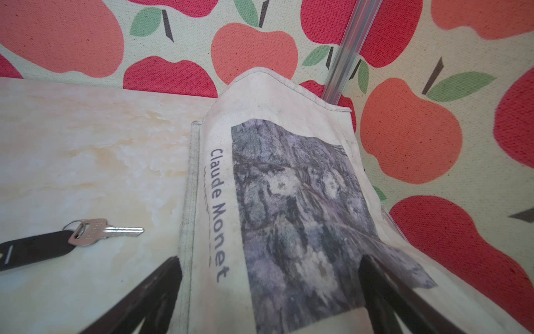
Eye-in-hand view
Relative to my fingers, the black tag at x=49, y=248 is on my left.
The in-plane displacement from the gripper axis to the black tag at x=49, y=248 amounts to 176 millimetres left and 40 millimetres down.
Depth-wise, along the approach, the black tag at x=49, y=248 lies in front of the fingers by 44 millimetres.
